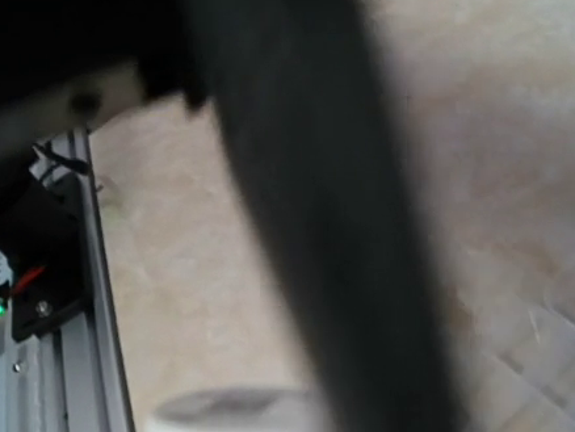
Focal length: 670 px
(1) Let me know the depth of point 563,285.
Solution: about 30.9 centimeters
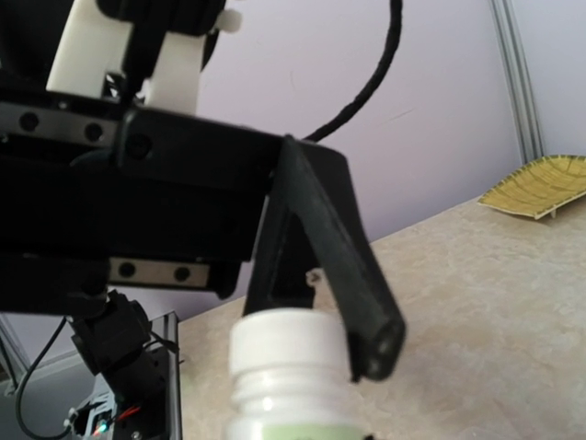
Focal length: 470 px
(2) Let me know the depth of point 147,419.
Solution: about 50.9 centimeters
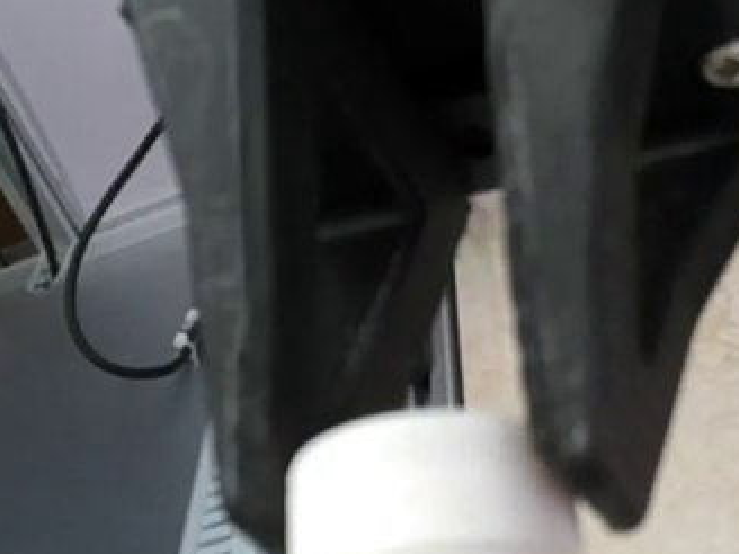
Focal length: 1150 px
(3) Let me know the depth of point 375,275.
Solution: about 14.2 centimeters
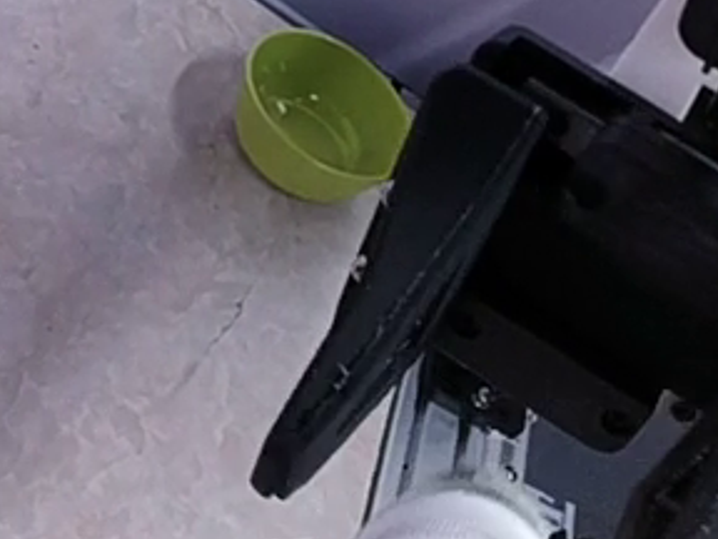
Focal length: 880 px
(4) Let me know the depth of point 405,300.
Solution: about 13.2 centimeters
